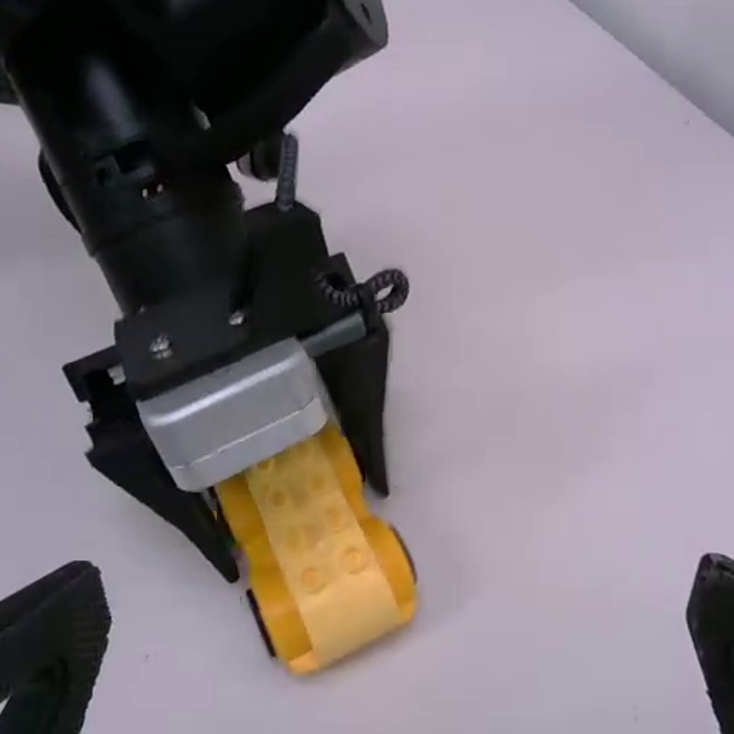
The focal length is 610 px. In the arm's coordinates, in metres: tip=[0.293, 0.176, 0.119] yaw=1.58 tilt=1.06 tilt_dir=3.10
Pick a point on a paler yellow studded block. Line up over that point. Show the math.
Paler yellow studded block: at (330, 567)
Where the gripper would land: (358, 705)
Offset right in the picture ≈ -0.012 m
Offset up in the picture ≈ 0.039 m
Picture right, in the arm's axes = (cos(yaw), sin(yaw)) = (cos(1.58), sin(1.58)) = (-0.009, 1.000)
Picture up, in the arm's axes = (-sin(yaw), cos(yaw)) = (-1.000, -0.009)
Move = offset right × picture right + offset up × picture up = -0.012 × (-0.009, 1.000) + 0.039 × (-1.000, -0.009) = (-0.039, -0.012) m
New position = tip + move = (0.293, 0.176) + (-0.039, -0.012) = (0.254, 0.164) m
Length of the move = √((-0.039)² + (-0.012)²) = 0.041 m
Lined up to begin with (within 0.02 m)? 0.041 ≥ 0.02, so no
